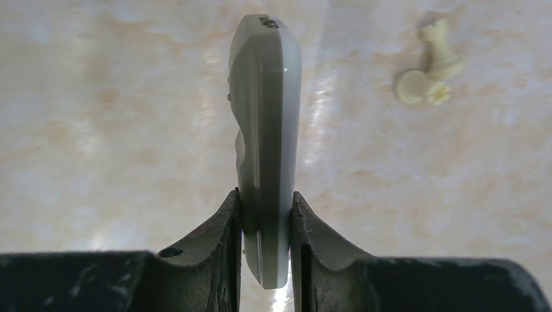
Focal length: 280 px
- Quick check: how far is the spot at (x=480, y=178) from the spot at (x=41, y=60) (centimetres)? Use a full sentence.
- Going straight from the spot at (x=480, y=178) to the spot at (x=41, y=60) covers 35.3 cm.
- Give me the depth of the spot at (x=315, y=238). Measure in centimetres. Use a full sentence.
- The spot at (x=315, y=238) lies at roughly 8.5 cm from the camera.
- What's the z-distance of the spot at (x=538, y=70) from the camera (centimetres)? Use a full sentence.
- From where the picture was taken, the spot at (x=538, y=70) is about 21.5 cm away.
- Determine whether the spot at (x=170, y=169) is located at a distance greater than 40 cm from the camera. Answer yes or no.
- no
